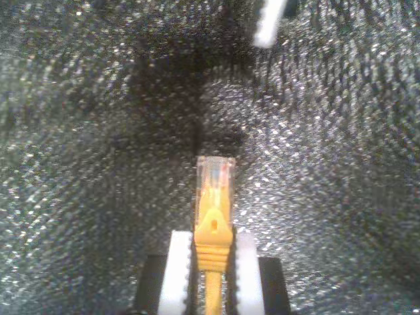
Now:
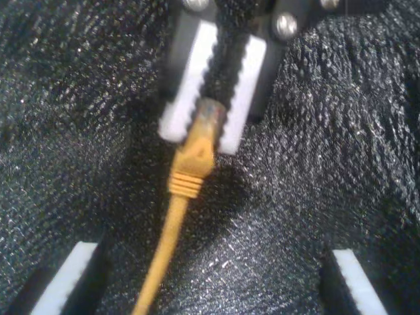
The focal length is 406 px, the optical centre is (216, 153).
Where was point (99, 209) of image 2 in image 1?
[123, 194]
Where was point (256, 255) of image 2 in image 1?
[300, 234]
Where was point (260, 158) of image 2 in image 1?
[298, 126]
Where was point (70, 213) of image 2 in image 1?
[91, 201]
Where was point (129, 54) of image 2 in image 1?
[139, 14]
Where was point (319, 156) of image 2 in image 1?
[368, 117]
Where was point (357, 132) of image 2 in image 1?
[412, 86]
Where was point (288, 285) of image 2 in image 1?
[337, 264]
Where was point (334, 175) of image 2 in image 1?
[385, 139]
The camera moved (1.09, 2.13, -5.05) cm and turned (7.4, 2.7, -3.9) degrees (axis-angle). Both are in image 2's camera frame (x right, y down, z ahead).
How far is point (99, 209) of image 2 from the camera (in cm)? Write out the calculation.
In image 1: (123, 194)
Lens distortion: small
Without the rotation = (123, 194) rotated by (-7.4, -2.7, 3.9) degrees = (96, 241)
Parallax in y = 241 - 209 = 32 px
Pixels from centre = 241 - 153 = 88 px
Depth = (focal length * move down - pixels from centre * move ahead) / parallax = (406 * 2.13 - 88 * (-5.05)) / 32 = (864.78 - (-444.4)) / 32 = 1309.18 / 32 = 40.9 cm
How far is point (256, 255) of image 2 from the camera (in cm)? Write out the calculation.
In image 1: (300, 234)
Lens distortion: small
Without the rotation = (300, 234) rotated by (-7.4, -2.7, 3.9) degrees = (275, 294)
Parallax in y = 294 - 255 = 39 px
Pixels from centre = 294 - 153 = 141 px
Depth = (focal length * move down - pixels from centre * move ahead) / parallax = (406 * 2.13 - 141 * (-5.05)) / 39 = (864.78 - (-712.05)) / 39 = 1576.83 / 39 = 40.4 cm
